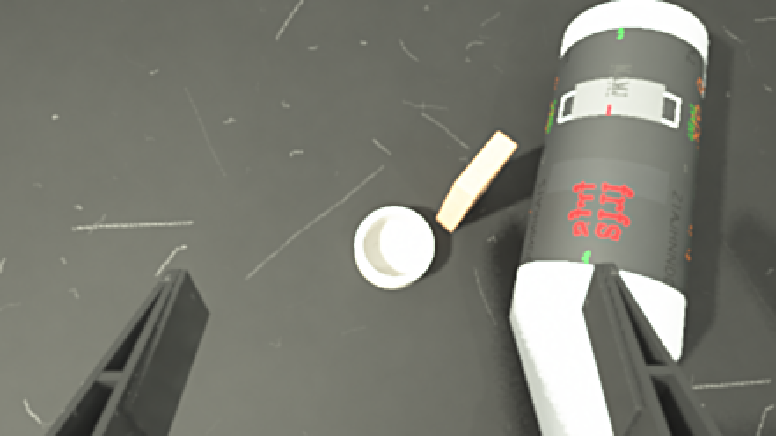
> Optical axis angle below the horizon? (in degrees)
75
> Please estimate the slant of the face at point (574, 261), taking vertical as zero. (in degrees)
51
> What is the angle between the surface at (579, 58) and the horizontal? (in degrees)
63
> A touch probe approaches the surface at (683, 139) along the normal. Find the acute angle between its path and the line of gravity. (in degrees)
27
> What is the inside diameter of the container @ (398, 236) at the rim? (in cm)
3
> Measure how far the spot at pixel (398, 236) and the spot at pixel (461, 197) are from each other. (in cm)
5
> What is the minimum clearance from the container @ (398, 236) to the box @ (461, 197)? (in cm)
1
